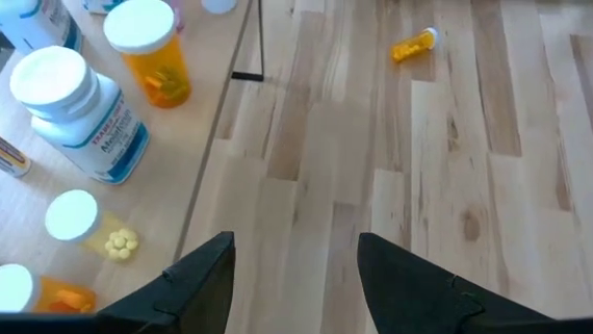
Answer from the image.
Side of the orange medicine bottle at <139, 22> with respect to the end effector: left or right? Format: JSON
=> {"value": "left"}
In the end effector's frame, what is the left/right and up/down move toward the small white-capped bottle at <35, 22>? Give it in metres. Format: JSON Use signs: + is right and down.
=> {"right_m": -0.190, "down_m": -0.089}
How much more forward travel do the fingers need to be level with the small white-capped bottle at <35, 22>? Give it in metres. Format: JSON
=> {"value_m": 0.182}
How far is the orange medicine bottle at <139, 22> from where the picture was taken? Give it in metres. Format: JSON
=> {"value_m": 0.218}
